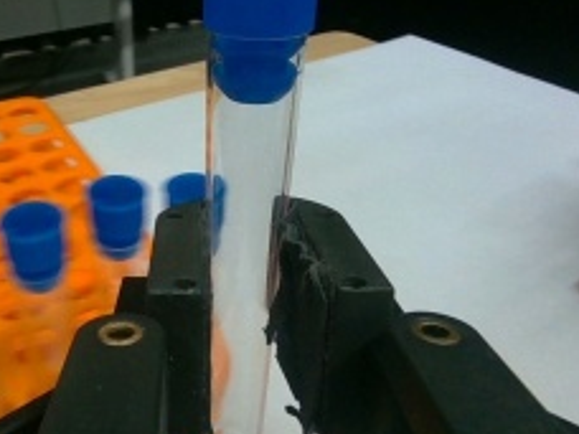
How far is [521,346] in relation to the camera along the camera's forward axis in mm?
281

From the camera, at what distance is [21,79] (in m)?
1.84

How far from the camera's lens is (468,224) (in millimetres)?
359

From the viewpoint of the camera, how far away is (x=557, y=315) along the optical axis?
301mm

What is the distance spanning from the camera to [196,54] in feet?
7.32

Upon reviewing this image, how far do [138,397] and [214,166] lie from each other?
0.03 meters

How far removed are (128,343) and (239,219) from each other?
0.078 feet

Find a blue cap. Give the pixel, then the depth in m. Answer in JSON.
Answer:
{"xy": [260, 1], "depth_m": 0.063}

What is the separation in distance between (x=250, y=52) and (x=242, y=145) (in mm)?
13

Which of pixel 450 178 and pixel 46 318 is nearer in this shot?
pixel 46 318

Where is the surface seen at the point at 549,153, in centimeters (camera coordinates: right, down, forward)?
(19.0, -4.7, 44.9)

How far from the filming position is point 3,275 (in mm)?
201

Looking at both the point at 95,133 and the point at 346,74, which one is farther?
the point at 346,74

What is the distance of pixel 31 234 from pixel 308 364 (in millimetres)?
75

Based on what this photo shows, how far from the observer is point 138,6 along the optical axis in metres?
2.23

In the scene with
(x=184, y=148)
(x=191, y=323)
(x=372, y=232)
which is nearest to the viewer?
(x=191, y=323)

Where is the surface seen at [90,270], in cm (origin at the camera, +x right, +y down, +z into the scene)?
(-8.0, 2.1, 21.0)

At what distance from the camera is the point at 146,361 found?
0.208 ft
